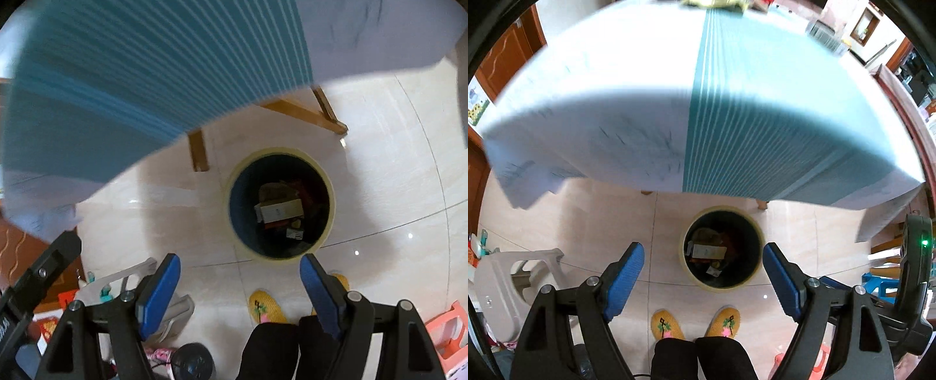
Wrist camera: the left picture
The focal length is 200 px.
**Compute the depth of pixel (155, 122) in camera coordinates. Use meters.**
Around 0.118 m.

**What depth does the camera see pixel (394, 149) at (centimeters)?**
Around 46.2 cm.

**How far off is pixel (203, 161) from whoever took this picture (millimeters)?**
Around 628 mm.

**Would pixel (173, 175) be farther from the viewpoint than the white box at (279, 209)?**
Yes.

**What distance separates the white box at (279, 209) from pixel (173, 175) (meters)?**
Around 0.509 m.

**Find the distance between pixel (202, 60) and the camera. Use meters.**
Around 0.077 m.

